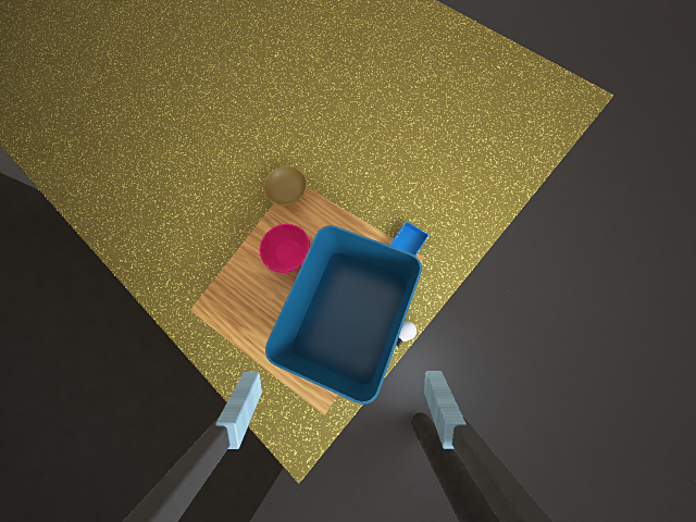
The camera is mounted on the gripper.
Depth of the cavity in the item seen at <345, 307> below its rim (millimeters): 131 mm
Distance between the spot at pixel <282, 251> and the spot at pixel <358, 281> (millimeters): 155 mm
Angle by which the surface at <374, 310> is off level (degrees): 0°
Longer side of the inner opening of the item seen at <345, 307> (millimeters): 196 mm
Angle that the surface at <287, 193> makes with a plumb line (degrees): 90°
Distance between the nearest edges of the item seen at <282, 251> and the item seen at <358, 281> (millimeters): 28 mm
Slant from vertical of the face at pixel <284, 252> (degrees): 90°
